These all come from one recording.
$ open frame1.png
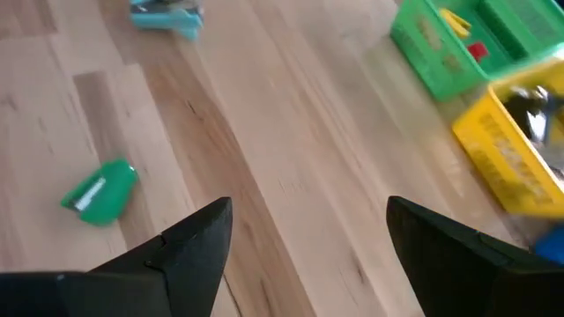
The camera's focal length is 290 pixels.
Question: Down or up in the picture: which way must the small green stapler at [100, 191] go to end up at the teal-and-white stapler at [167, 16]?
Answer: Up.

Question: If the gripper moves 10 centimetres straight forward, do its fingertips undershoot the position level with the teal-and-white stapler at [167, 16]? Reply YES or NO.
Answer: YES.

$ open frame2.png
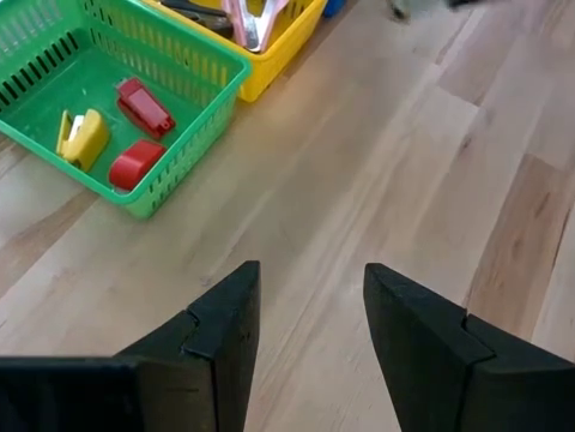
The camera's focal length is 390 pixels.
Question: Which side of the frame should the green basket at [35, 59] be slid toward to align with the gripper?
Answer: Right.

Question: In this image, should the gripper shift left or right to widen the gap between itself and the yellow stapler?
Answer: Right.

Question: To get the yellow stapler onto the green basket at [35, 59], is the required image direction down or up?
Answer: Up.

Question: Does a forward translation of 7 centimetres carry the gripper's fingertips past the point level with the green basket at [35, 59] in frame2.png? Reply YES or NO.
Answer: NO.

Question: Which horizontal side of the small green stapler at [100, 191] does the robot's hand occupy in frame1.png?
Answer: Right.

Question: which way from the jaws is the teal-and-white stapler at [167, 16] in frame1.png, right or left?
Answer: Left.

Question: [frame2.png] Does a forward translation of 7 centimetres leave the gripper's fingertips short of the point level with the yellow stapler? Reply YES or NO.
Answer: YES.

